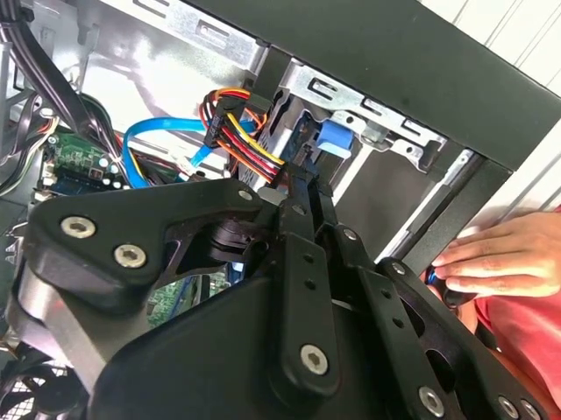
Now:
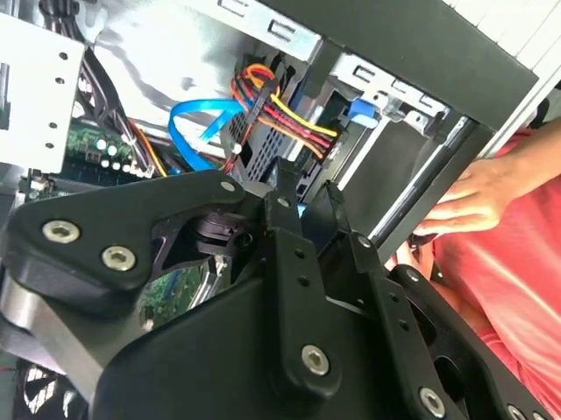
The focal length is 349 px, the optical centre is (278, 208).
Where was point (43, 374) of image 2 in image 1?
[27, 389]
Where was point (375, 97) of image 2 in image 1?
[349, 119]
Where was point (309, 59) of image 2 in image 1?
[253, 68]
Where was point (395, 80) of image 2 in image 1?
[365, 99]
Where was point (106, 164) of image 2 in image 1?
[107, 181]
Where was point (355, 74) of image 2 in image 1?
[311, 89]
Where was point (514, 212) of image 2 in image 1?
out of view
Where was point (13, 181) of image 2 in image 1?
[27, 192]
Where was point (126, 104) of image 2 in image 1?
hidden
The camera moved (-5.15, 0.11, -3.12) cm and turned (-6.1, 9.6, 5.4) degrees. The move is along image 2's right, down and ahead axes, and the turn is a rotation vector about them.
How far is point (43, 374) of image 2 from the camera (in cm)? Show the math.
In image 1: (27, 389)
Lens distortion: small
Without the rotation = (27, 389) rotated by (6.1, -9.6, -5.4) degrees = (-37, 393)
Disparity in x = -37 - 43 = -80 px
Pixels from centre = -37 - 278 = -315 px
Depth = (focal length * move right - pixels from centre * move ahead) / disparity = (349 * (-5.15) - (-315) * (-3.12)) / (-80) = (-1797.35 - 982.8) / (-80) = -2780.15 / (-80) = 34.8 cm
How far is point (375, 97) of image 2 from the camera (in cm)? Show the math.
In image 1: (349, 119)
Lens distortion: small
Without the rotation = (349, 119) rotated by (6.1, -9.6, -5.4) degrees = (280, 76)
Disparity in x = 280 - 375 = -95 px
Pixels from centre = 280 - 278 = 2 px
Depth = (focal length * move right - pixels from centre * move ahead) / disparity = (349 * (-5.15) - 2 * (-3.12)) / (-95) = (-1797.35 - (-6.24)) / (-95) = -1791.11 / (-95) = 18.9 cm
